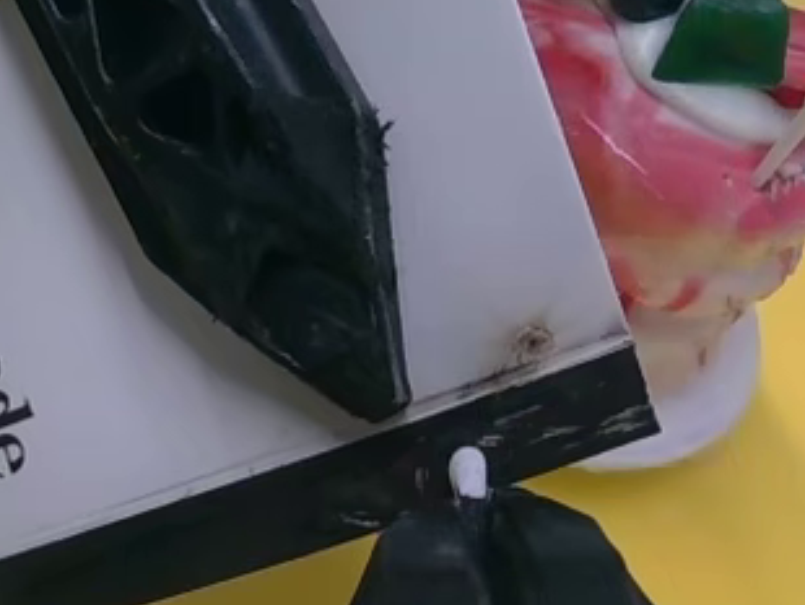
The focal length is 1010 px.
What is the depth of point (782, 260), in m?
0.205
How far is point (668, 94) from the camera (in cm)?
18.5
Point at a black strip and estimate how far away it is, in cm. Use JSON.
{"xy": [585, 411], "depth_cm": 11.1}
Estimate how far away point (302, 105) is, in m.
0.106
